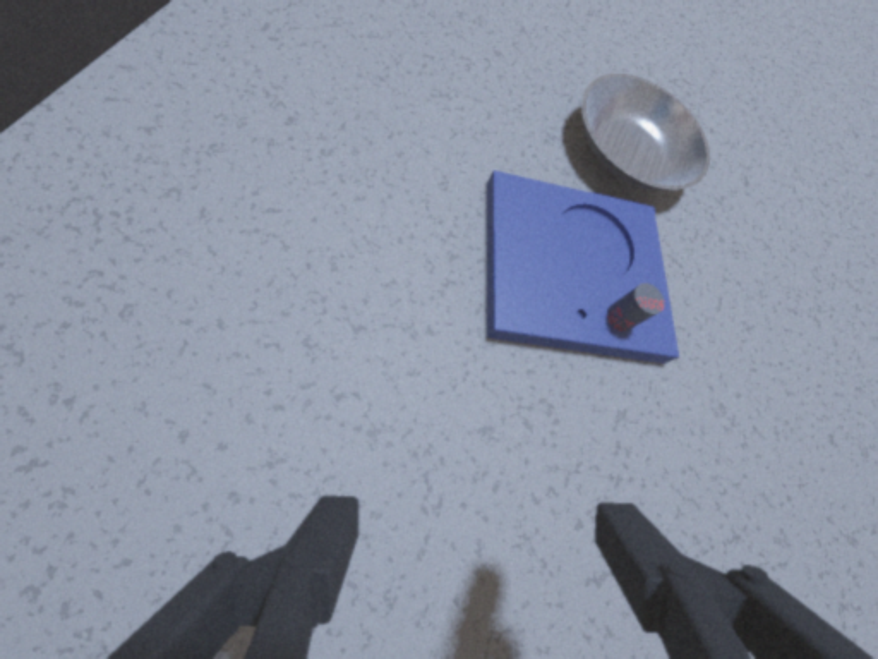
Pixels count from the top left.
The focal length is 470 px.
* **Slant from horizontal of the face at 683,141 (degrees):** 49
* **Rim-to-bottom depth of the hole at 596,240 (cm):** 0.4
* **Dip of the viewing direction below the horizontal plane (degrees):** 63
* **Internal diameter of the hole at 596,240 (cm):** 4.7
